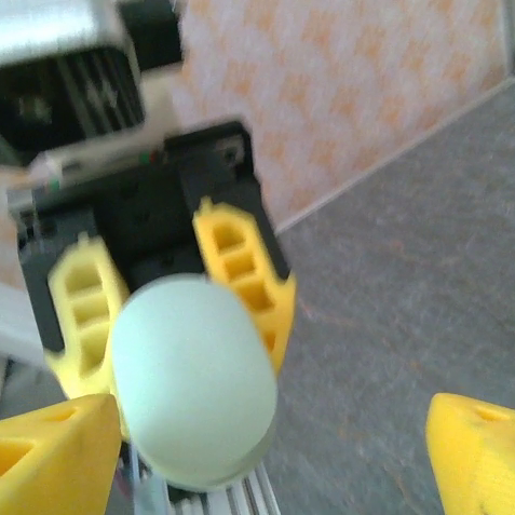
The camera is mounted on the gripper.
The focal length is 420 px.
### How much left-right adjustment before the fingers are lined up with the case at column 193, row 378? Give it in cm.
2.0cm left, more or less.

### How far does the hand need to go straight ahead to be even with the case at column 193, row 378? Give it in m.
The case at column 193, row 378 is 0.015m ahead.

